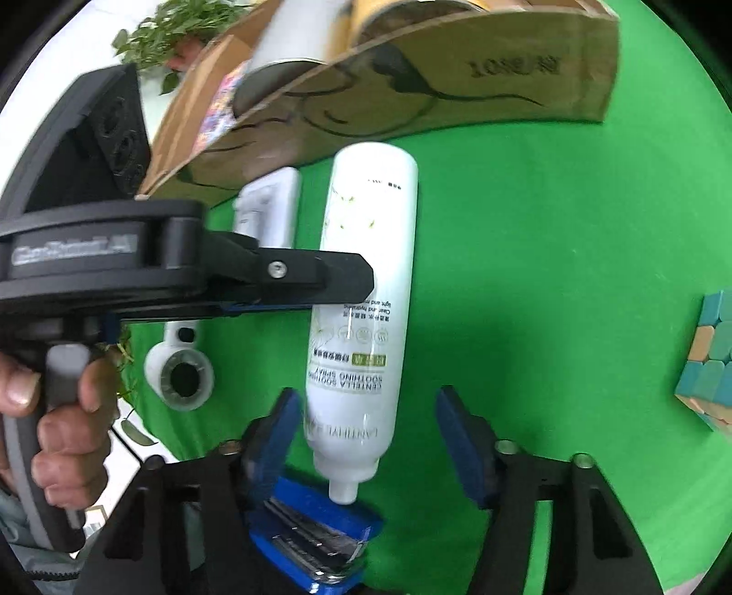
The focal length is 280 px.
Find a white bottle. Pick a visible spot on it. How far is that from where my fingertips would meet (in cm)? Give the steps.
Where the fingertips would meet: at (367, 392), depth: about 12.9 cm
White bottle: at (357, 343), depth: about 11.0 cm
Ahead = object depth - fingertip depth = 11.0 - 12.9 = -1.9 cm
Right of the fingertips: about -0.4 cm
Down from the fingertips: about -2.5 cm
Straight-line distance = sqrt(ahead^2 + right^2 + down^2) = sqrt((-1.9)^2 + (-0.4)^2 + (-2.5)^2) = 3.2 cm
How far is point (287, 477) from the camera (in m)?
0.167
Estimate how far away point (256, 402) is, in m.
0.181
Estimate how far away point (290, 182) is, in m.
0.160
